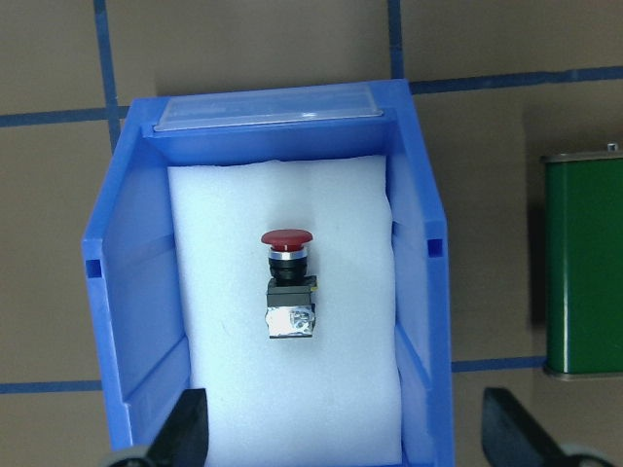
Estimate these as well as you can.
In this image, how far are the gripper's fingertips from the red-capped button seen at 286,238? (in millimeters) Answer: 179 millimeters
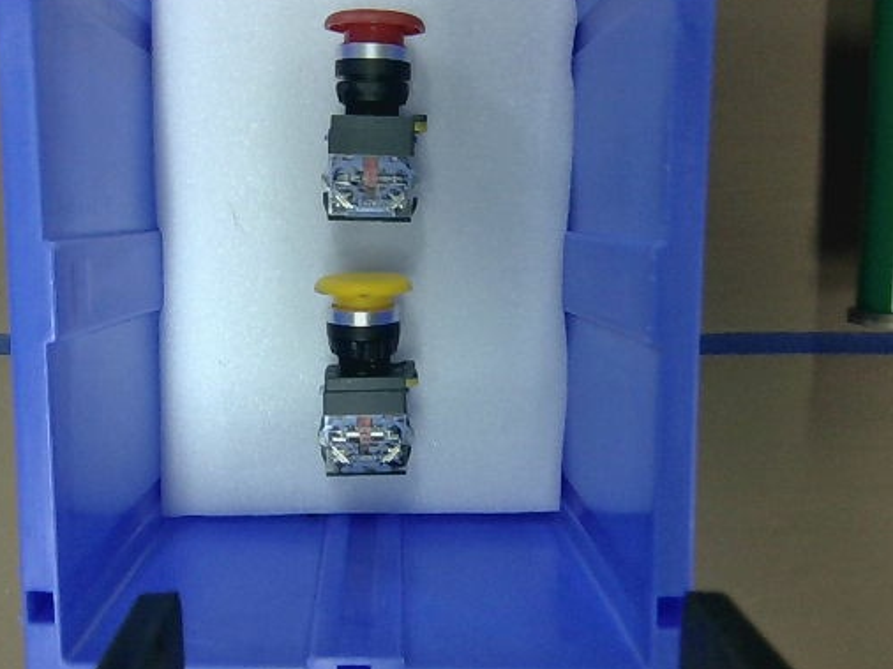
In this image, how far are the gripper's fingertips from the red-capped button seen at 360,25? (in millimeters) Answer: 227 millimeters
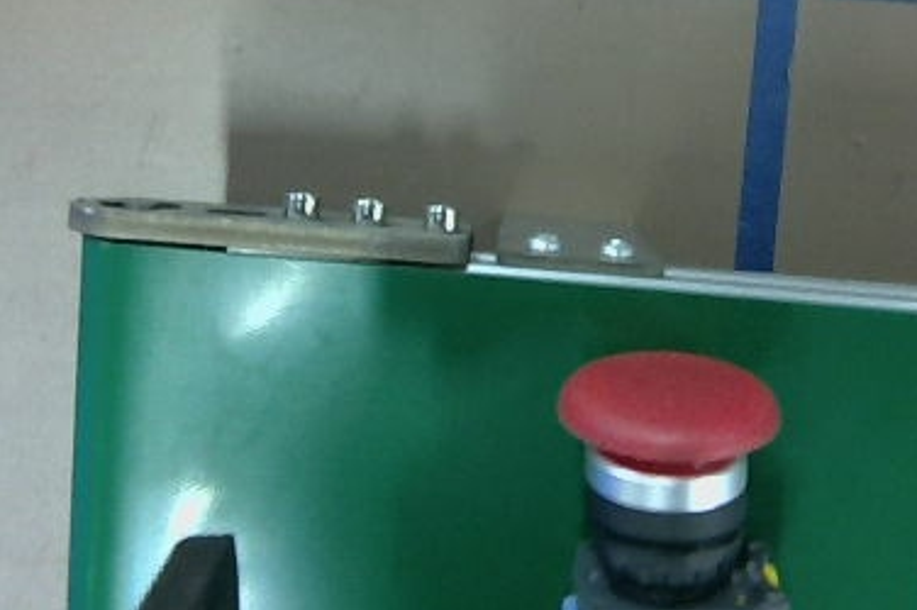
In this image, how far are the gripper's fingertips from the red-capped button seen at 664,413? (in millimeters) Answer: 64 millimeters
